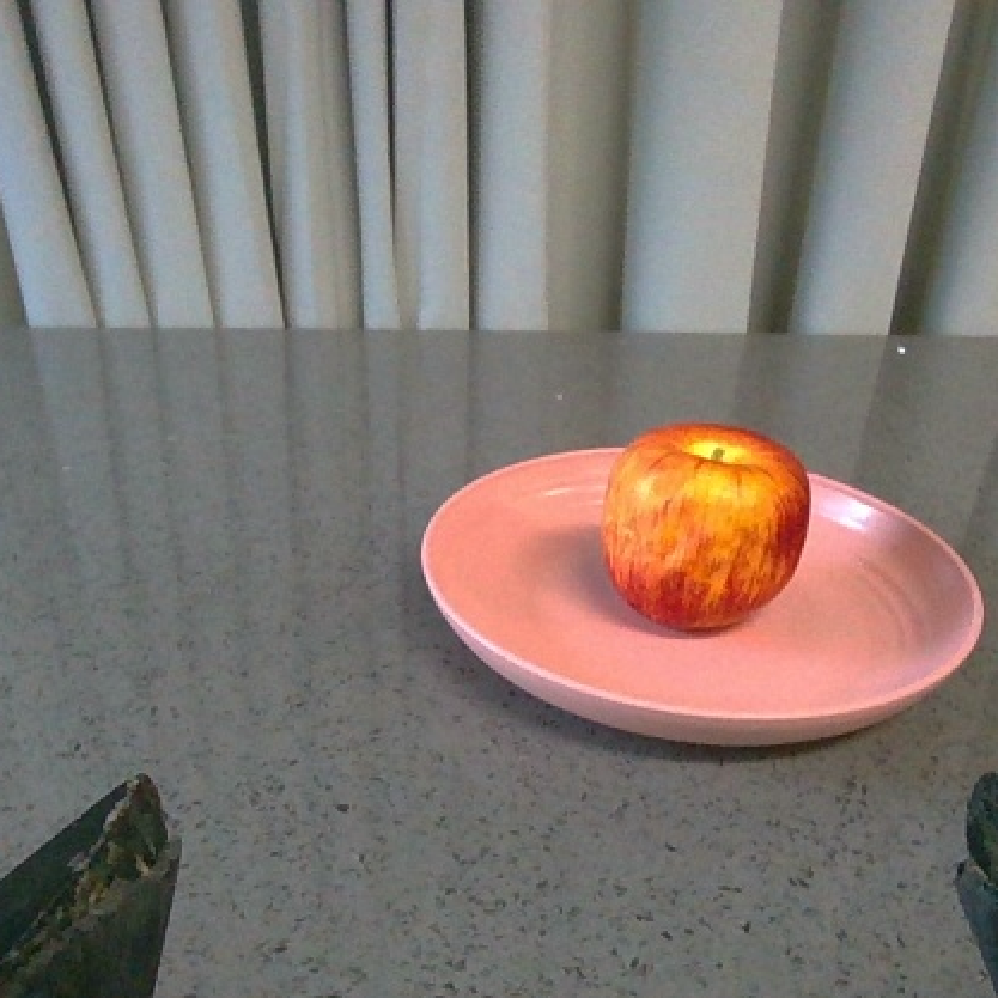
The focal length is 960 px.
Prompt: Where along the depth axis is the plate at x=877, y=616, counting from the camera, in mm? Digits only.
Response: 342

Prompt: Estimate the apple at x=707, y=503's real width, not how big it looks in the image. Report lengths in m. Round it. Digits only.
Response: 0.07

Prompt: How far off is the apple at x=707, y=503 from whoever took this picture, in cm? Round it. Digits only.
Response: 30

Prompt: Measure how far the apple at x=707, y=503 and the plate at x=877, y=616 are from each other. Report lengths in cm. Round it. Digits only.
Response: 9

